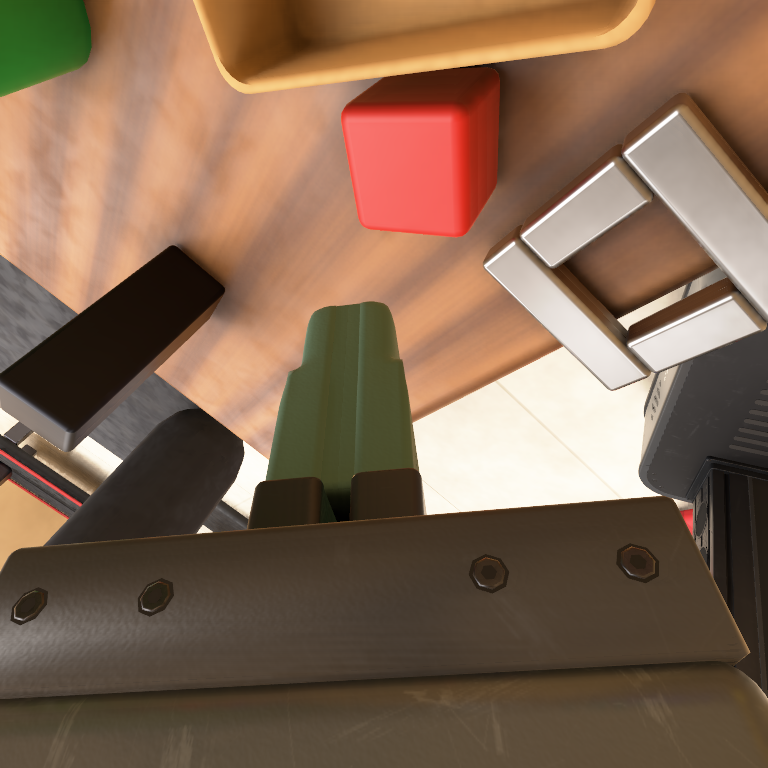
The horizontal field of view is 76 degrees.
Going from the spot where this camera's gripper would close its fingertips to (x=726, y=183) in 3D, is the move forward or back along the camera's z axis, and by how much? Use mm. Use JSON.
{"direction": "forward", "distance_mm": 24}

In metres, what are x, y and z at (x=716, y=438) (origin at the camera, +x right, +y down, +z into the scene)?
(0.560, 0.092, 0.821)

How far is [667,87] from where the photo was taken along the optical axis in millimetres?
157

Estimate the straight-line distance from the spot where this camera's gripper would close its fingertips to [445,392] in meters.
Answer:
0.179

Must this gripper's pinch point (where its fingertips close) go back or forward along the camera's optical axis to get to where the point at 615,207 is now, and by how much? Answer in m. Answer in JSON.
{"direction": "forward", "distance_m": 0.043}

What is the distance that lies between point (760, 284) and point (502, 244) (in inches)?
3.65

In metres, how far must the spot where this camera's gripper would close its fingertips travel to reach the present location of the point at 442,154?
0.076

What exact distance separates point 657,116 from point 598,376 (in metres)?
0.111

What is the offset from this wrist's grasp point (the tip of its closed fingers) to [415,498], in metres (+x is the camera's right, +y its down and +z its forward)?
(0.011, 0.024, -0.056)

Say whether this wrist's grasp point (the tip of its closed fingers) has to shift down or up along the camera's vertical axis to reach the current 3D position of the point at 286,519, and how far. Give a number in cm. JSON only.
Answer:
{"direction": "down", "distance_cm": 2.7}

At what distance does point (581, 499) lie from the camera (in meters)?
1.495

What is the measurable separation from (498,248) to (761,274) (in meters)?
0.093

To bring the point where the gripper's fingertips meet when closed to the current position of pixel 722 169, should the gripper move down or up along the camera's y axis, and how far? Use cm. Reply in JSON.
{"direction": "up", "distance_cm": 6.1}

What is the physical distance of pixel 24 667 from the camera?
0.196ft

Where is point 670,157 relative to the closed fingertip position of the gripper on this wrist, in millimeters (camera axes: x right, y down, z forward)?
(98, -67, 26)

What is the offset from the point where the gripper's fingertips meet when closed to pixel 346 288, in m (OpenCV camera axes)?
(-0.015, -0.048, 0.146)

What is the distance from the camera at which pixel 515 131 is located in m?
0.184

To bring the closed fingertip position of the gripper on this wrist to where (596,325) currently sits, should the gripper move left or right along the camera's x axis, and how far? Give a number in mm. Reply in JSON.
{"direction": "right", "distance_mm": 98}

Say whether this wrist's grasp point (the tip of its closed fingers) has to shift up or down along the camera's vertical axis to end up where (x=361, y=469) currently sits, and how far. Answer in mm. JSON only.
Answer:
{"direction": "down", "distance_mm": 21}

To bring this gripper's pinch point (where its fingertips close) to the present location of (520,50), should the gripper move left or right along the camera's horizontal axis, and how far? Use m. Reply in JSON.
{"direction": "right", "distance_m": 0.041}
